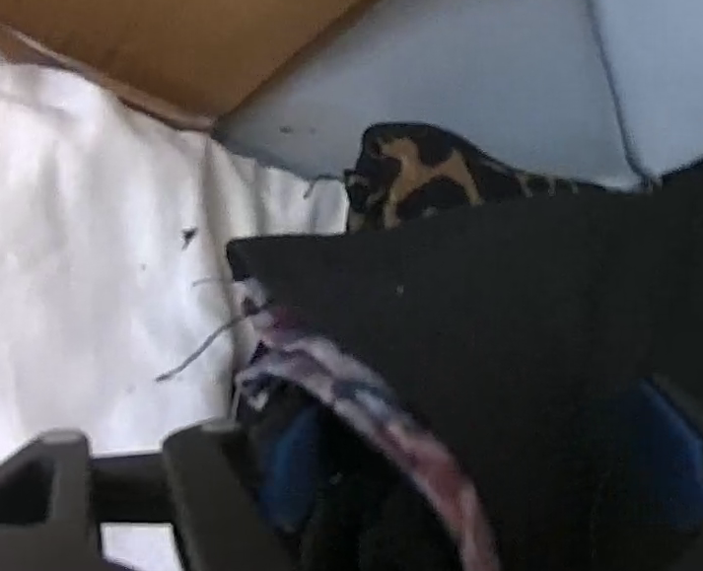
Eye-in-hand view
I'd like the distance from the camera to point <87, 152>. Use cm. 20.4
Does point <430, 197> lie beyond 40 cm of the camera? No.
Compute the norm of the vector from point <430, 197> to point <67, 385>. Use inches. 5.2
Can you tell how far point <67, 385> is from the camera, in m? 0.197
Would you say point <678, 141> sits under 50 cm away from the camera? Yes.
